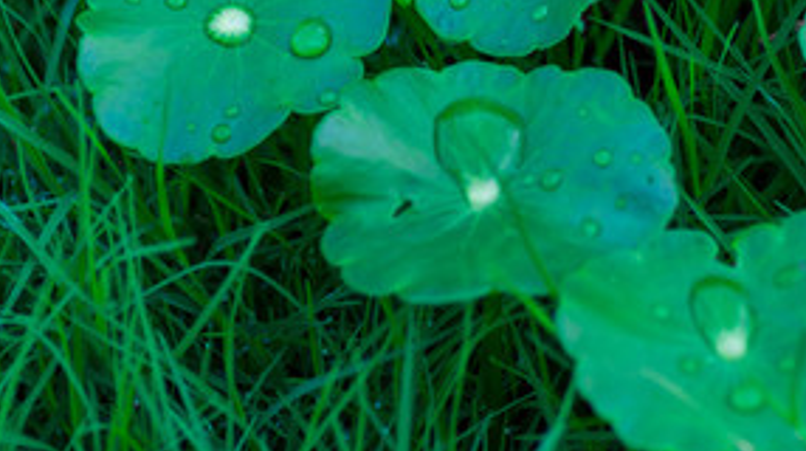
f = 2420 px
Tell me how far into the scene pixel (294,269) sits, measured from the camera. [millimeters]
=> 178
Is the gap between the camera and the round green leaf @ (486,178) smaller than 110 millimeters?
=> No.
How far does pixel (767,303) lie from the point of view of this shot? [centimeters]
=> 15.6
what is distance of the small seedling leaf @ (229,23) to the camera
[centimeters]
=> 17.9
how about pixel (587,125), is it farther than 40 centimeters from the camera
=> No.
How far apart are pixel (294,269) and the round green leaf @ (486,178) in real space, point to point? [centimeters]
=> 2.1
